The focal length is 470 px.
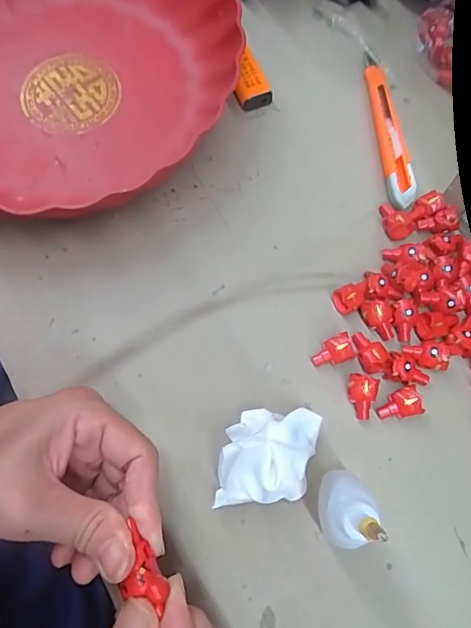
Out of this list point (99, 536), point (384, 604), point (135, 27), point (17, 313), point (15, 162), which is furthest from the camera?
point (135, 27)

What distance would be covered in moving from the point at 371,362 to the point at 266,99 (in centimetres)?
20.5

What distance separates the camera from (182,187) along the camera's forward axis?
327mm

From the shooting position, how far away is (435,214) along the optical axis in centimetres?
30.9

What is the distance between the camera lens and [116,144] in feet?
1.098

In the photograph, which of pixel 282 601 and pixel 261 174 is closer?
pixel 282 601

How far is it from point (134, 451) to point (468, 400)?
19.6 cm

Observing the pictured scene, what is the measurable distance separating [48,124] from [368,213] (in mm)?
235

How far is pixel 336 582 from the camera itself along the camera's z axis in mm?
250

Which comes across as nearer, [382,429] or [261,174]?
[382,429]

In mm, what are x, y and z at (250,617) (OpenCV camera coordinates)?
(7, 155, 243)

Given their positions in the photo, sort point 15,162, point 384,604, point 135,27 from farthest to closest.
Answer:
point 135,27, point 15,162, point 384,604

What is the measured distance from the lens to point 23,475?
0.191 meters

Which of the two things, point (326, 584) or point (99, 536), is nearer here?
point (99, 536)

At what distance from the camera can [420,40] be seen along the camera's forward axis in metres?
0.362

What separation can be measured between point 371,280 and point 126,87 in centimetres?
22.9

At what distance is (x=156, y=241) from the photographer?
0.316 metres

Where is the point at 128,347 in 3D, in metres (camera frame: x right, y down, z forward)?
(-0.065, 0.021, 0.289)

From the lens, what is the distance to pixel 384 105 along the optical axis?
13.58 inches

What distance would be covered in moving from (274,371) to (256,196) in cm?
12.4

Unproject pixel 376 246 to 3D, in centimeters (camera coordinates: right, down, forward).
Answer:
(9.3, -4.5, 31.3)

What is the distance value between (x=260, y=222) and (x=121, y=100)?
14.0cm

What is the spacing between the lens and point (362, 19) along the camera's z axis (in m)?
0.378
